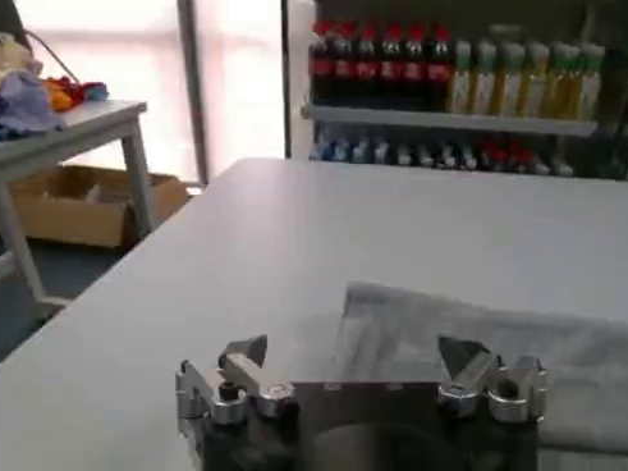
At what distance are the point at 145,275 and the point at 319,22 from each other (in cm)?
133.8

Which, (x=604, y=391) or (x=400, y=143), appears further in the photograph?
(x=400, y=143)

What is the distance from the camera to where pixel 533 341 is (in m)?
0.276

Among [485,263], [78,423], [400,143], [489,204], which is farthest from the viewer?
[400,143]

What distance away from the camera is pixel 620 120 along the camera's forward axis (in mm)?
1112

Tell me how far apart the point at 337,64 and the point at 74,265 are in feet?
4.569

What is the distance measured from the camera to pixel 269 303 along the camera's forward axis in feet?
1.068

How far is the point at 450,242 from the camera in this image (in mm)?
412

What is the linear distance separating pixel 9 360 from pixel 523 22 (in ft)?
5.534

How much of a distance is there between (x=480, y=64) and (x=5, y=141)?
3.860ft

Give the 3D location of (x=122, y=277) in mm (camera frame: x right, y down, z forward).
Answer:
(-161, 35, 360)

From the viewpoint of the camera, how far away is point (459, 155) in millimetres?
1404

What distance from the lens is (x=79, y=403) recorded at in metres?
0.242

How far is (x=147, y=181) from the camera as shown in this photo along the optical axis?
1.166m

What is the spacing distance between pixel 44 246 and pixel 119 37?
1.051 meters

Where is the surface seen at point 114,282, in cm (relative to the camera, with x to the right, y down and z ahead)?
(-16.4, 3.9, 35.2)

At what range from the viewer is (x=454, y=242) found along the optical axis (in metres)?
0.411

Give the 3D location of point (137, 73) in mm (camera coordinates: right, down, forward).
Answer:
(-865, -795, 2111)

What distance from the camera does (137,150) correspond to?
1120mm

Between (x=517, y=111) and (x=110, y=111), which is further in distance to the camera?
(x=517, y=111)

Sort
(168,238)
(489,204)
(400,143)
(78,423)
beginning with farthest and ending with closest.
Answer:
(400,143)
(489,204)
(168,238)
(78,423)

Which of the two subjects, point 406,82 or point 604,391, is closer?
point 604,391

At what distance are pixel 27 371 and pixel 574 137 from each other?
153.2cm
